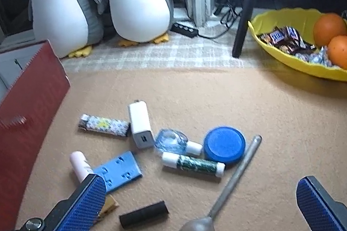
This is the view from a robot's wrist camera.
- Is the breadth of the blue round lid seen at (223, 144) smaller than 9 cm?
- yes
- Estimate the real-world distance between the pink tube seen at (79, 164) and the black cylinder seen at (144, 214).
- roughly 9.8 cm
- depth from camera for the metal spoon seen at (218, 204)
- roughly 22.5 cm
